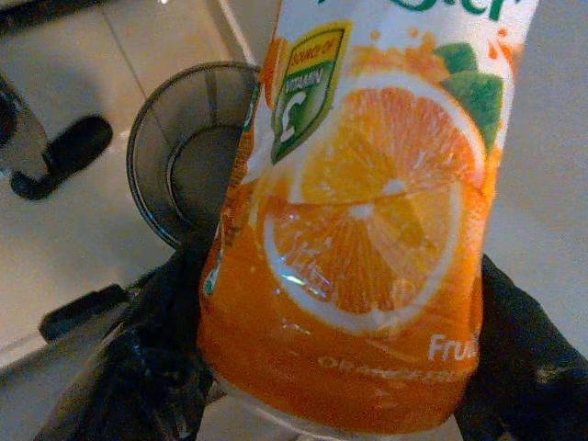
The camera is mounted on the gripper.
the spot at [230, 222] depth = 6.6 cm
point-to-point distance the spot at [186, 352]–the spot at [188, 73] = 47.0 cm
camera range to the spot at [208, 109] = 58.0 cm
